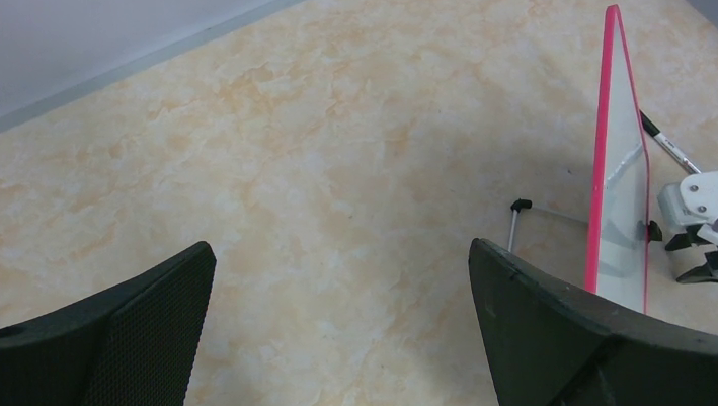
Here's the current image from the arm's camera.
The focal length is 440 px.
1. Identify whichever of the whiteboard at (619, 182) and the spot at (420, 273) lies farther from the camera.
the spot at (420, 273)
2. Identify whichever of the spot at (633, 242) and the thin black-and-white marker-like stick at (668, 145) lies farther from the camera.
the thin black-and-white marker-like stick at (668, 145)
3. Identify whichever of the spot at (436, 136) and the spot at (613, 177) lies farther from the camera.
the spot at (436, 136)
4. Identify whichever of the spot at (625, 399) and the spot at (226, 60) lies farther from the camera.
the spot at (226, 60)
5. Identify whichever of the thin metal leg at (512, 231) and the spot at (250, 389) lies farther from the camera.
the thin metal leg at (512, 231)
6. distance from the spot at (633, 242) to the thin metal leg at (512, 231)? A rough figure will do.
13 centimeters
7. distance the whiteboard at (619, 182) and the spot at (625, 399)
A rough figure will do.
32 centimeters
